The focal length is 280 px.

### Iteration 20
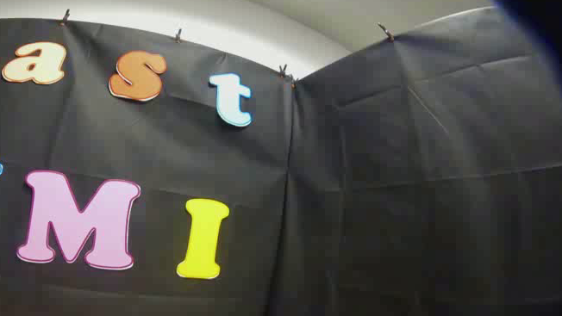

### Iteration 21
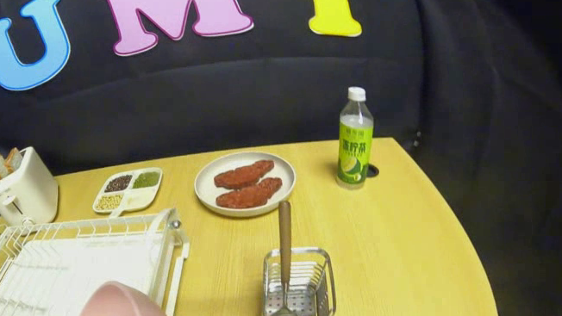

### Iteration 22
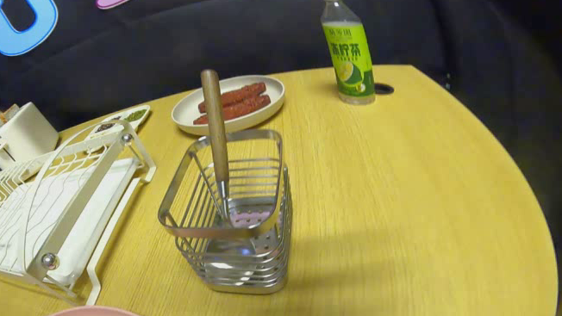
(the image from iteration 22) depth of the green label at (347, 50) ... 0.377 m
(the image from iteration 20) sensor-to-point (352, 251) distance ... 0.862 m
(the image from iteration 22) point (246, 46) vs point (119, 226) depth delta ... 0.361 m
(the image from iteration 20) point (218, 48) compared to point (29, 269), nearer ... point (29, 269)
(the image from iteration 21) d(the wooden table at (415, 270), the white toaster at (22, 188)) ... 0.757 m
